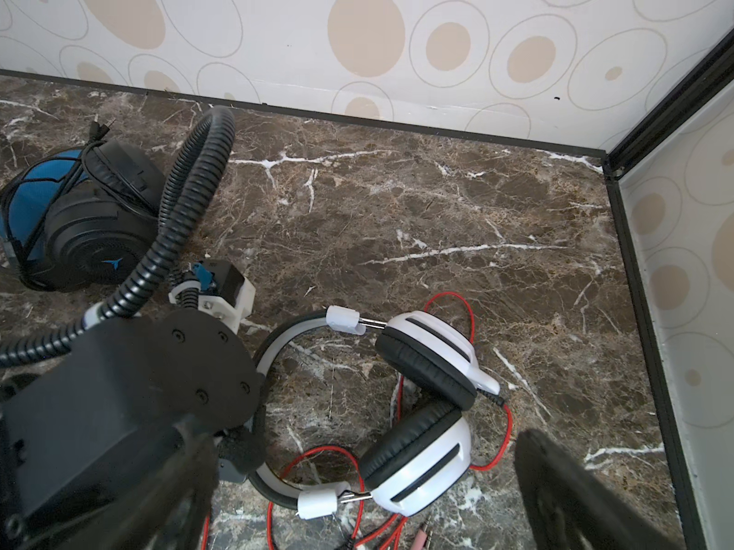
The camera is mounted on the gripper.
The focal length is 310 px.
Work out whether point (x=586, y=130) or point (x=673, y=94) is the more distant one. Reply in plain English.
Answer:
Point (x=586, y=130) lies farther out.
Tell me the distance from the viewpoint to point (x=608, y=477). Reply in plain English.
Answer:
Somewhere near 313 mm.
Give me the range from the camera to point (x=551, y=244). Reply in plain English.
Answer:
Its depth is about 411 mm.
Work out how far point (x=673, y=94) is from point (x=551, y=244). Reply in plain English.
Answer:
Roughly 248 mm in a straight line.
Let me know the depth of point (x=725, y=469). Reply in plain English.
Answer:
332 mm, roughly.
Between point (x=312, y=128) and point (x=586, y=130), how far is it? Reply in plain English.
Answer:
Approximately 429 mm.
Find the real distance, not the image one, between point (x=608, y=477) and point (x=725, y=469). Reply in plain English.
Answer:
Roughly 142 mm in a straight line.
